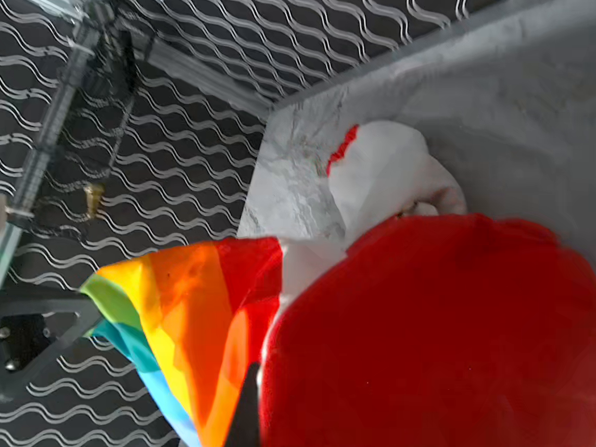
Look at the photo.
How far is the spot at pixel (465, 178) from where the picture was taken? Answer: Roughly 0.355 m
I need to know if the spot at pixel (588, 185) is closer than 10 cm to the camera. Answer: No
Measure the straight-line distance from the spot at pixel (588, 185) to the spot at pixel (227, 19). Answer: Roughly 0.530 m
